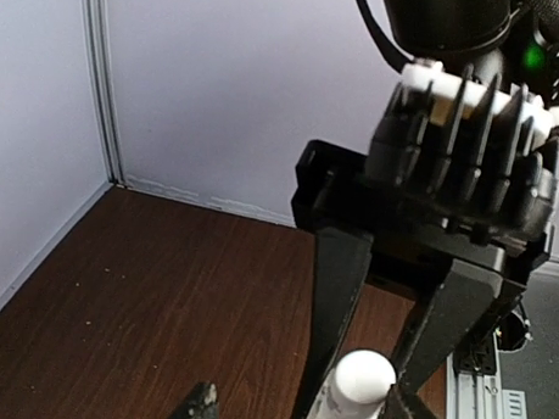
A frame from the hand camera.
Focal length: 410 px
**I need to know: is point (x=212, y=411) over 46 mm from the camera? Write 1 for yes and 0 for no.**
1

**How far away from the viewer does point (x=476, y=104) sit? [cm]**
It's about 6.3 cm away.

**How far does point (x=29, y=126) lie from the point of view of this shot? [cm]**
61.0 cm, roughly.

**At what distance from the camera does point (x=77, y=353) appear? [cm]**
It's about 53.1 cm away.

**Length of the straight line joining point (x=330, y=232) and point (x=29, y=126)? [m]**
Around 0.670 m, point to point.

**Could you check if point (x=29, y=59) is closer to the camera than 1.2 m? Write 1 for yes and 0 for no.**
1

